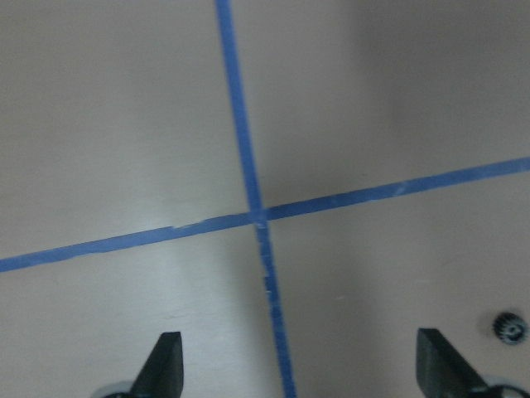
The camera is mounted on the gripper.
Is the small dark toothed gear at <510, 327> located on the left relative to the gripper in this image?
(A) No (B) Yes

A

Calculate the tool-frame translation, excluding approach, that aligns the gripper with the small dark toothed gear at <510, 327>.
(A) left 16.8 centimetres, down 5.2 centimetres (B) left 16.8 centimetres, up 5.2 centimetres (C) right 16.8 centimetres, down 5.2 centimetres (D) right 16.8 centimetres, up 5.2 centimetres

C

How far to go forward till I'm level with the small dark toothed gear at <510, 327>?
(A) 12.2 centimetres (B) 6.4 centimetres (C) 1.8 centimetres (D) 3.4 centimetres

A

